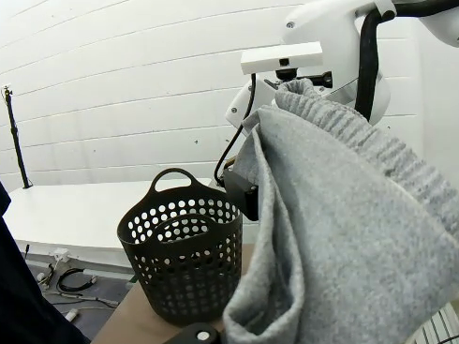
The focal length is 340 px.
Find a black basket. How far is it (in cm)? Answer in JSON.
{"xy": [195, 290], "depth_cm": 57.2}
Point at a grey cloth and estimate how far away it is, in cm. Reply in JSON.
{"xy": [362, 276], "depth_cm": 7.1}
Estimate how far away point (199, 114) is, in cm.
172.1
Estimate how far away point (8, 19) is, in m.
1.738
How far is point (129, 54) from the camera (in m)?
1.700
